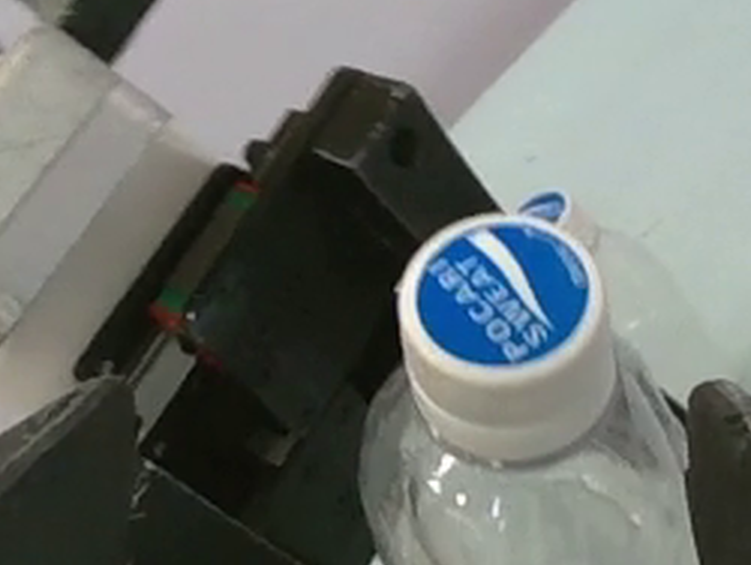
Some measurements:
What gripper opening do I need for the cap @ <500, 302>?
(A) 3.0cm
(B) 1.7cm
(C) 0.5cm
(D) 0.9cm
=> A
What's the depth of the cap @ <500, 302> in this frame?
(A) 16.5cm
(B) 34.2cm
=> A
